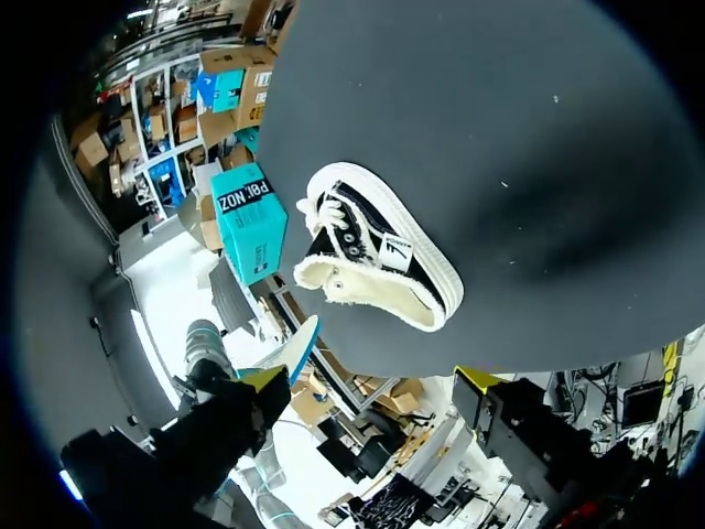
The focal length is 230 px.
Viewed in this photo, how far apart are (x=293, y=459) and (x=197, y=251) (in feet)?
11.52

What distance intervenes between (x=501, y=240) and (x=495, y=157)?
0.08 metres

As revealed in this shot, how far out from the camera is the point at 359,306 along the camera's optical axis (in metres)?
0.47

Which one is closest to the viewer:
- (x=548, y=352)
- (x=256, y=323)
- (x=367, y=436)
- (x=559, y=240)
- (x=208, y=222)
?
(x=559, y=240)

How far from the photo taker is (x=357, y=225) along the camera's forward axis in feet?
0.80

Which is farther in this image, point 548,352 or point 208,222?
point 208,222

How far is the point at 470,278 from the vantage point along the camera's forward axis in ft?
0.79

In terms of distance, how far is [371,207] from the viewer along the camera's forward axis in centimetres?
25.3

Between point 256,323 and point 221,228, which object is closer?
point 221,228

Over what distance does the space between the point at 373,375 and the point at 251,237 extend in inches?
18.84

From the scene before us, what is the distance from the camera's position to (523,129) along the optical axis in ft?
0.41

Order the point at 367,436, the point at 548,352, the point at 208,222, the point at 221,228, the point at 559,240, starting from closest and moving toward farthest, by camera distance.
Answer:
the point at 559,240 < the point at 548,352 < the point at 221,228 < the point at 208,222 < the point at 367,436

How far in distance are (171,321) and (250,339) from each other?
4.632 ft

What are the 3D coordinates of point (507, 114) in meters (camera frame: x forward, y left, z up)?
(0.127, -0.114, 0.137)

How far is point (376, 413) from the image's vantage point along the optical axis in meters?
2.14

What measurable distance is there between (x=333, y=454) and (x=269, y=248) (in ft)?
9.62

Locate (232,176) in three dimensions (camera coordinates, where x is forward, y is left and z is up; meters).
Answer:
(0.495, 0.360, 0.279)

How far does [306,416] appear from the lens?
5.222ft

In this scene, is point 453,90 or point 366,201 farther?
point 366,201

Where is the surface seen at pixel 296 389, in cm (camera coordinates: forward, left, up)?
(168.5, 58.0, -88.1)

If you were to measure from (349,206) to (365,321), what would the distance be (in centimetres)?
28.0

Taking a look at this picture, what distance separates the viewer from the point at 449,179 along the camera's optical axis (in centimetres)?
20.2

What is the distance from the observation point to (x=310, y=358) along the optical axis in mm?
1393
